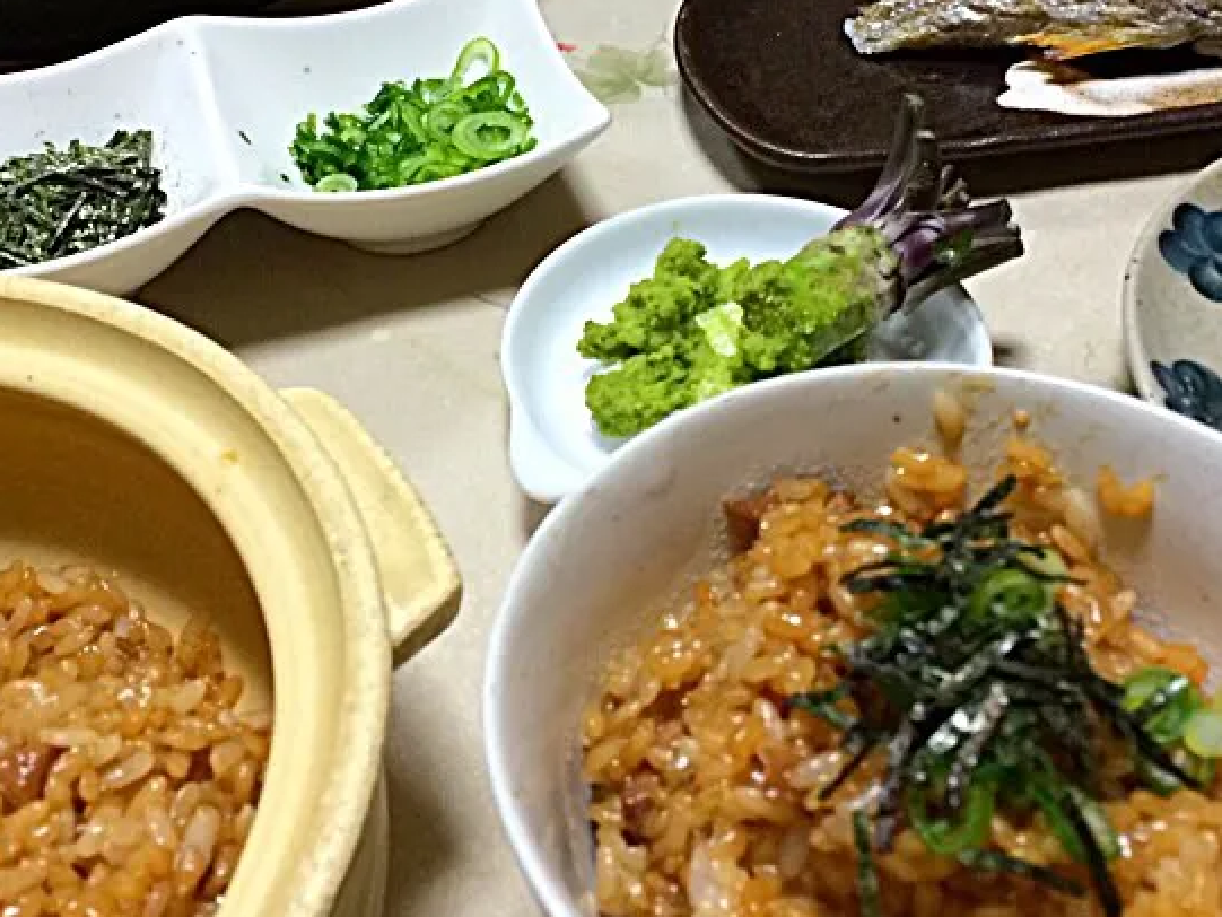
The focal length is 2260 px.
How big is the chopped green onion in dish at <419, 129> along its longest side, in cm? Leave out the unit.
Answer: 5.6
